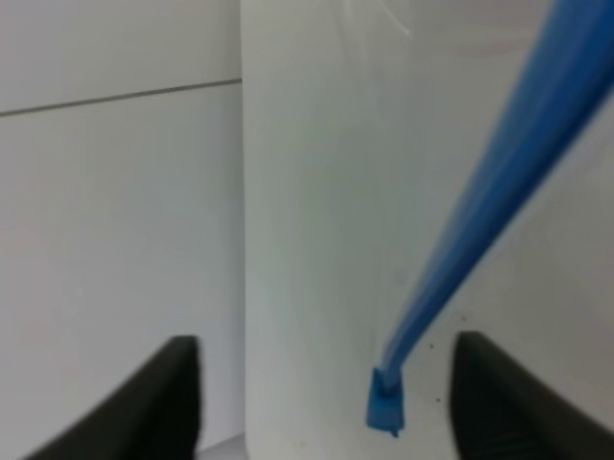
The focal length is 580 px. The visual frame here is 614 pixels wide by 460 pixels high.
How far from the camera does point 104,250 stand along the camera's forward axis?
39.6cm

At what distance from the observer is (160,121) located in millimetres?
371

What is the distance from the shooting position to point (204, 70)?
1.212 feet

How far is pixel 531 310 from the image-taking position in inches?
9.69

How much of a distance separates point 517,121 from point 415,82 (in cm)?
5.8

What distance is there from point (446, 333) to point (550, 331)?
0.064 meters

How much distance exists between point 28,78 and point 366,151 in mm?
186

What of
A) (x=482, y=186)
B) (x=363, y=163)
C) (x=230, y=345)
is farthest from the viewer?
(x=230, y=345)

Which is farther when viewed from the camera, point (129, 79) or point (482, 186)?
point (129, 79)

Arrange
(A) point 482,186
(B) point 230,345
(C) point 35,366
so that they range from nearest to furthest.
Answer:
(A) point 482,186
(C) point 35,366
(B) point 230,345

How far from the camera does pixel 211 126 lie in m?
0.392

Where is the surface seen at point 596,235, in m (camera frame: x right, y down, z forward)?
(0.103, 0.003, 0.210)

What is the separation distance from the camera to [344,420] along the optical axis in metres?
0.427

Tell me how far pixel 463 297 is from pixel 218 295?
0.244 meters

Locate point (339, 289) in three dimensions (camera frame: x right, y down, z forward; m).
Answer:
(0.021, 0.041, 0.378)

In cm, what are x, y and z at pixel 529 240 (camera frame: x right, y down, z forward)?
(9.0, 0.5, 23.6)

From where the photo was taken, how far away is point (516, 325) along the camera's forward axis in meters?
0.256

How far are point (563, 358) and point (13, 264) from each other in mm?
311

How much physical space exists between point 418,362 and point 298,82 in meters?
0.176

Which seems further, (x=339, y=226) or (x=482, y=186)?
(x=339, y=226)

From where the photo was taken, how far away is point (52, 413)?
435 mm

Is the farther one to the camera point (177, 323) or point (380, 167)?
point (177, 323)

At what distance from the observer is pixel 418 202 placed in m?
0.286
